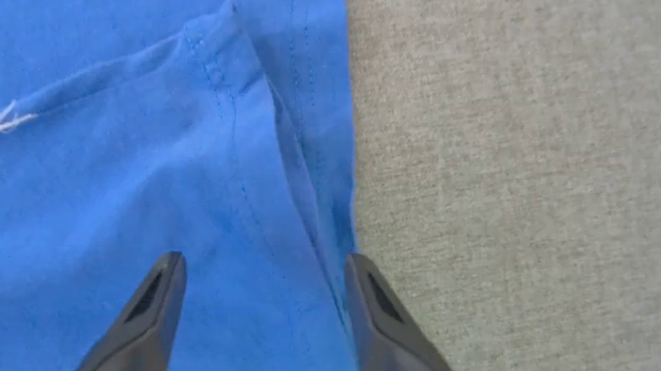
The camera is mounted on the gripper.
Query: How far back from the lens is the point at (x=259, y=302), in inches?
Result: 5.0 in
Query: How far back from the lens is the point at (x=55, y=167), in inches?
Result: 5.0 in
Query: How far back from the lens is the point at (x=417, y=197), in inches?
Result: 5.6 in
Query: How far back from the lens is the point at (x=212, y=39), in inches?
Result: 5.1 in
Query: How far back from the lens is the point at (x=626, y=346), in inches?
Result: 5.8 in
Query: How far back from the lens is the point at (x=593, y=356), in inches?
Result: 5.7 in
